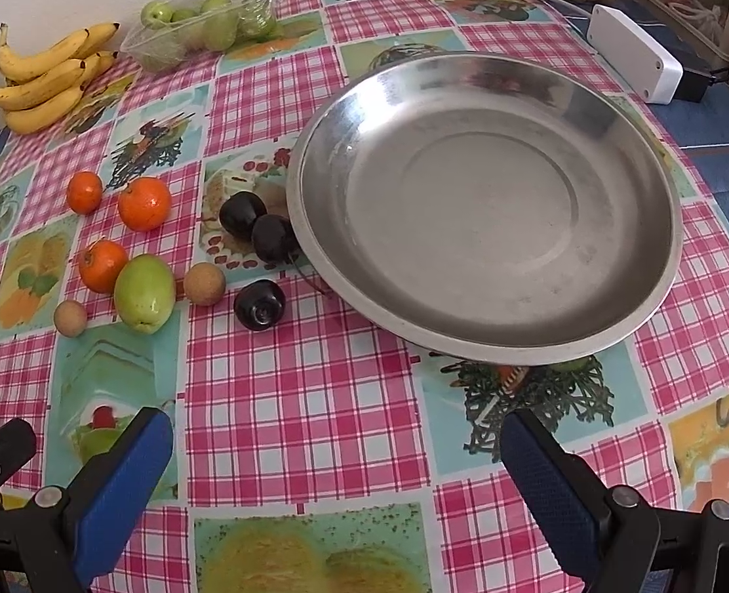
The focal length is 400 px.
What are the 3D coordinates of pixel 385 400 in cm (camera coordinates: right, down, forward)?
(1.1, 5.0, 18.9)

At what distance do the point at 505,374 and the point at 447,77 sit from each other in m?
0.216

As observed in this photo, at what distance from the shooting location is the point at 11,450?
0.108 metres

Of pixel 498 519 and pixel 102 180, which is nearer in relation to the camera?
pixel 498 519

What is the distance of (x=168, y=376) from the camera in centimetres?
20.9

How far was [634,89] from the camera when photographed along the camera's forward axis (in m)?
0.270

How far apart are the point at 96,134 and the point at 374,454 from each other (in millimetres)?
424

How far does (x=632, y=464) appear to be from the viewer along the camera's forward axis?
15.2cm

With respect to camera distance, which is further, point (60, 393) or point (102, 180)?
point (102, 180)

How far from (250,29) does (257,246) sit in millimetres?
293

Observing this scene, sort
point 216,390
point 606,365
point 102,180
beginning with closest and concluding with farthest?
point 606,365 → point 216,390 → point 102,180

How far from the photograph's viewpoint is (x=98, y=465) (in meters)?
0.072

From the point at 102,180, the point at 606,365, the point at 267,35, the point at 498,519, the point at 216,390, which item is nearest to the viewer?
the point at 498,519

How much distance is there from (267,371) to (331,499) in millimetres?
74

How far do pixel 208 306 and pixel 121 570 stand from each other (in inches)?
6.64

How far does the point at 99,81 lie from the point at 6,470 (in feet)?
1.827

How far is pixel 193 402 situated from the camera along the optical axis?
0.656 ft

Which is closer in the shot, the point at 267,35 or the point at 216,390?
the point at 216,390

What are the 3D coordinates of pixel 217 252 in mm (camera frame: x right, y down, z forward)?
(-94, -29, 245)

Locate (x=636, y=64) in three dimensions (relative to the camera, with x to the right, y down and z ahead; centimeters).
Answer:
(25.0, -20.6, 25.5)

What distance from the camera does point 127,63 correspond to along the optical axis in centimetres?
43.0

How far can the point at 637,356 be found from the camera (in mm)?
178

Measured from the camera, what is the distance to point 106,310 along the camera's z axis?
238 millimetres
